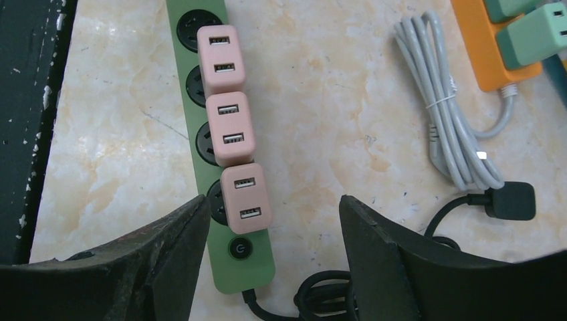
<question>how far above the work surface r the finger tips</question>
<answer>approximately 10.0 centimetres</answer>
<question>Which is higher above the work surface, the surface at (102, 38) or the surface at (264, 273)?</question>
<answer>the surface at (264, 273)</answer>
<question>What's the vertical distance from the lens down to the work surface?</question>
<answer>approximately 24.8 centimetres</answer>
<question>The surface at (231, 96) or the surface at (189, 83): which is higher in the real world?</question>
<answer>the surface at (231, 96)</answer>
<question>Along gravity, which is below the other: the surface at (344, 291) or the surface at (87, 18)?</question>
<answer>the surface at (87, 18)</answer>
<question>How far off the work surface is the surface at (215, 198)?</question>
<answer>approximately 3.1 centimetres</answer>
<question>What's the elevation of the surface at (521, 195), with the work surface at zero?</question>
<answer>approximately 3.8 centimetres</answer>
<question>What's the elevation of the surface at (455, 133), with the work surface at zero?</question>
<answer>approximately 3.6 centimetres</answer>
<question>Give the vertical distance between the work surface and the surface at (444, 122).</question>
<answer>approximately 3.2 centimetres</answer>
